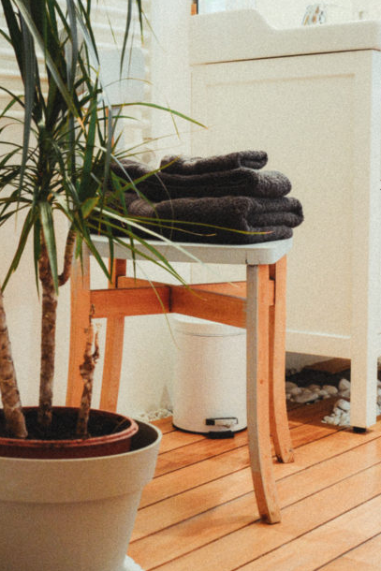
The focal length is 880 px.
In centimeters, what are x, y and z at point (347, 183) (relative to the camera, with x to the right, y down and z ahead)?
(38, -25, 213)

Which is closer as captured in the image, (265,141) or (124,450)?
(124,450)

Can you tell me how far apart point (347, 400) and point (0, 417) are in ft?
4.45

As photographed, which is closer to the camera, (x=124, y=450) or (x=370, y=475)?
(x=124, y=450)

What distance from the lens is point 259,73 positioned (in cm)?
223

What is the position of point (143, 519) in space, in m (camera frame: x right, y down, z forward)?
(-0.09, 0.42, 1.62)

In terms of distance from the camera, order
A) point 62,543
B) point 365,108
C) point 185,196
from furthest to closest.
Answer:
point 365,108 → point 185,196 → point 62,543

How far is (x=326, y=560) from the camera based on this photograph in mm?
1454

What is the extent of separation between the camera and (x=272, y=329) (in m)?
1.91

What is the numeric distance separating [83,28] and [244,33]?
1195mm

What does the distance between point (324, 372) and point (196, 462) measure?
0.99 m

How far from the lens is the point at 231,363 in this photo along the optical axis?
2.09 m

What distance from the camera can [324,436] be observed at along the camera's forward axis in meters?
2.16

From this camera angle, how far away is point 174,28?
2.31 meters

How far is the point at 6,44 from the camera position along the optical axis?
187cm

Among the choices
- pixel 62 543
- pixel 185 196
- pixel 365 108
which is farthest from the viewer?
pixel 365 108

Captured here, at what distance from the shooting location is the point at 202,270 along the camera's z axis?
233 centimetres

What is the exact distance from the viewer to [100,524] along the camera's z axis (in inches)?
45.9

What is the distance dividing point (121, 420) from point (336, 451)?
2.86 ft

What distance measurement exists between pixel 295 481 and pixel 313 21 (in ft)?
4.09

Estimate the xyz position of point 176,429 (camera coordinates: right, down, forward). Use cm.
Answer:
(-4, 35, 217)

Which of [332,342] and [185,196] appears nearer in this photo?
[185,196]

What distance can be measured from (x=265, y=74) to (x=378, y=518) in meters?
1.13
